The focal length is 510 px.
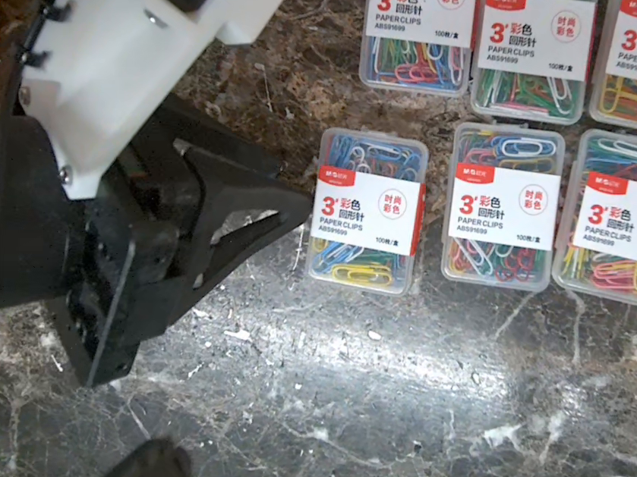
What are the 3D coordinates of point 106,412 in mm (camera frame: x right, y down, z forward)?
(-112, 87, 329)

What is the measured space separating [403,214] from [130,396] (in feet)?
0.606

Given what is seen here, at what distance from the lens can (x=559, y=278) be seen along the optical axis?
0.220m

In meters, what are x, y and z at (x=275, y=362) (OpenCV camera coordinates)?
(-0.020, 0.061, 0.295)

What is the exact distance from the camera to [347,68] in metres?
0.255

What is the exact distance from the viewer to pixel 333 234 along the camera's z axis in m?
0.262

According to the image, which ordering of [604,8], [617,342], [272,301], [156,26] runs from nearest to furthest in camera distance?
[156,26] → [604,8] → [617,342] → [272,301]

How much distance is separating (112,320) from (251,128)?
126mm

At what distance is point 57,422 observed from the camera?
339 millimetres

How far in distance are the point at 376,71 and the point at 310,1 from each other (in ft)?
0.180

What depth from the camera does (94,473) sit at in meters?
0.338

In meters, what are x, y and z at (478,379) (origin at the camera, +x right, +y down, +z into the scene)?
(0.084, 0.068, 0.264)

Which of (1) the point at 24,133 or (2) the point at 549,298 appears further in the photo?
(2) the point at 549,298

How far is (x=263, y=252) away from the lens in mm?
286

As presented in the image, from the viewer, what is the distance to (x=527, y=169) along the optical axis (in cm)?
21.6

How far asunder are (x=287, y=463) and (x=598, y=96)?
0.241 meters

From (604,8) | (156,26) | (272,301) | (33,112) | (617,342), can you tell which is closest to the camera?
(156,26)

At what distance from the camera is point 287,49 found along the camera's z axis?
262 mm

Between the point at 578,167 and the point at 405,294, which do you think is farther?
the point at 405,294

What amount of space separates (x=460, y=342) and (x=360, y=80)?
0.137 metres

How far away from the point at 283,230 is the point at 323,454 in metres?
0.123

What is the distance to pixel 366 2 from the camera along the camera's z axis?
0.808 ft
